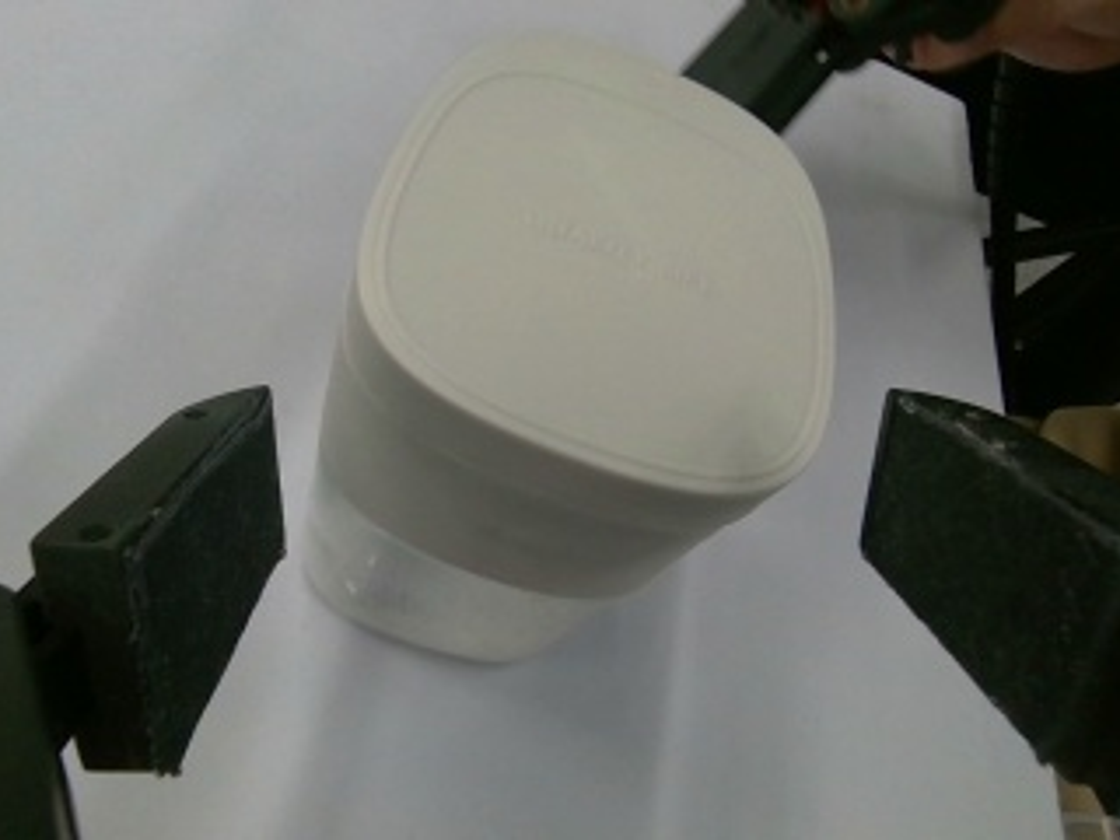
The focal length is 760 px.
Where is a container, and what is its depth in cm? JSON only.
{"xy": [582, 376], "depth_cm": 10.5}
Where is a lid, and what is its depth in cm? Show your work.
Position in the image: (593, 295)
Opposite edges: (369, 222), (832, 299)
Size in pixels = sqrt((832 - 369)^2 + (299 - 222)^2) = 469 px
Physical size ≈ 7.6 cm
Distance = focal length * physical size / size in pixels = 760 * 7.6 / 469 = 12.3 cm
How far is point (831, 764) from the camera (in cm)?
20.7
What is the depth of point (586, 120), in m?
0.13
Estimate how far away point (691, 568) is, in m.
0.22
